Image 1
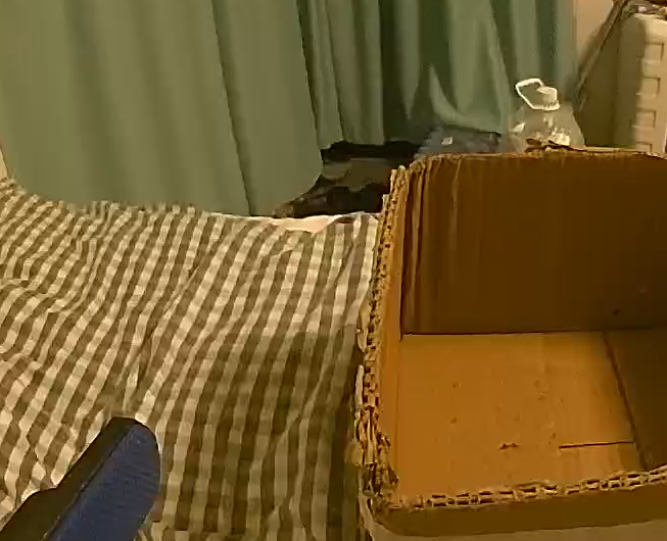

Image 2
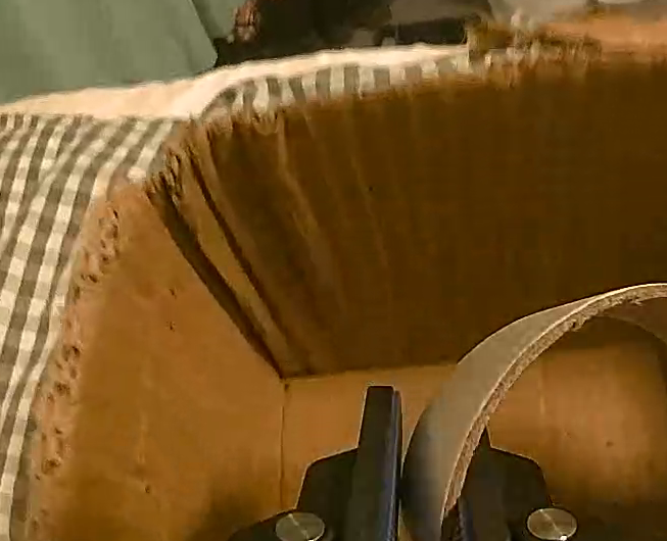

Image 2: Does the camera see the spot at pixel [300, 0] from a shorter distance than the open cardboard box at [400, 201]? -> no
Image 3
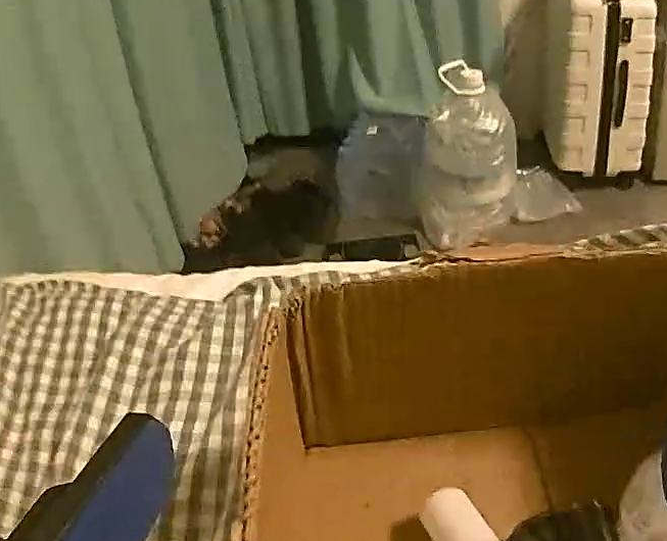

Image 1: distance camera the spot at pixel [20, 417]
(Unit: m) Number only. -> 0.406
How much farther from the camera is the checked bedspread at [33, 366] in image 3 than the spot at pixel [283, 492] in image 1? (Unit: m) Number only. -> 0.154
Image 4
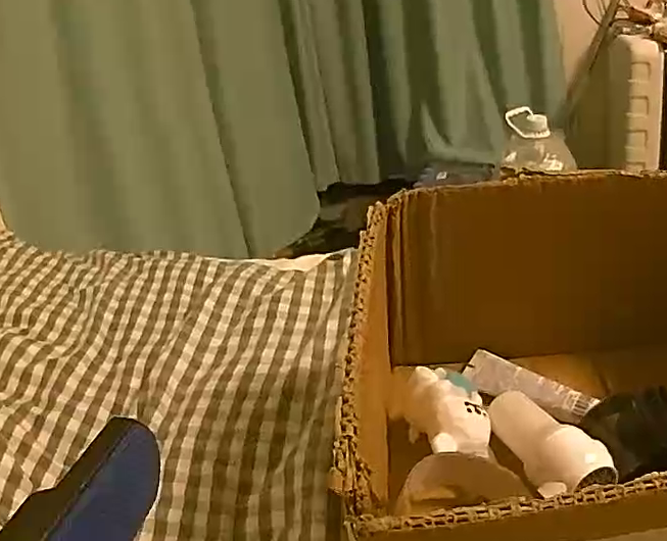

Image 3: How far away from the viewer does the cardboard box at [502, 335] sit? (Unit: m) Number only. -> 0.359
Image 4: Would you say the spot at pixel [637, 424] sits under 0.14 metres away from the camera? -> no
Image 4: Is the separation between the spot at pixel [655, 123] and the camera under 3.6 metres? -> yes
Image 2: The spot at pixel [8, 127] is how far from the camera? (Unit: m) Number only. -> 0.447
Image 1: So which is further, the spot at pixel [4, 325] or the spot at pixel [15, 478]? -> spot at pixel [4, 325]
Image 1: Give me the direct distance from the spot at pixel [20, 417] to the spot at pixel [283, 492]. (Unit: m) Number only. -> 0.203
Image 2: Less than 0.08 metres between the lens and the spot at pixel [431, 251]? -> no
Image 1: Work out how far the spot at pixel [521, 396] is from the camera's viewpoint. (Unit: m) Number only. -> 0.398
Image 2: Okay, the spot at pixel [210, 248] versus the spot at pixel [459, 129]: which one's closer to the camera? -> spot at pixel [459, 129]
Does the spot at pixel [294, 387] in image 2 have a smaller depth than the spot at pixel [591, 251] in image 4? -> yes
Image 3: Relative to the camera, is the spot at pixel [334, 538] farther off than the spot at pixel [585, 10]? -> no
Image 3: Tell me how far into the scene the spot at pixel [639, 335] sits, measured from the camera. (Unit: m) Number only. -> 0.356
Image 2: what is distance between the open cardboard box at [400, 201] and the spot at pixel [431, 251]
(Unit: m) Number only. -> 0.025
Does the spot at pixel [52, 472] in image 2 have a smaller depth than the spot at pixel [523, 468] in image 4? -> yes
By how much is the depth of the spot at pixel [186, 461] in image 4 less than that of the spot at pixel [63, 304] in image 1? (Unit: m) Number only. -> 0.091
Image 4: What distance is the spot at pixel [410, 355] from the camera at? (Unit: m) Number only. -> 0.465
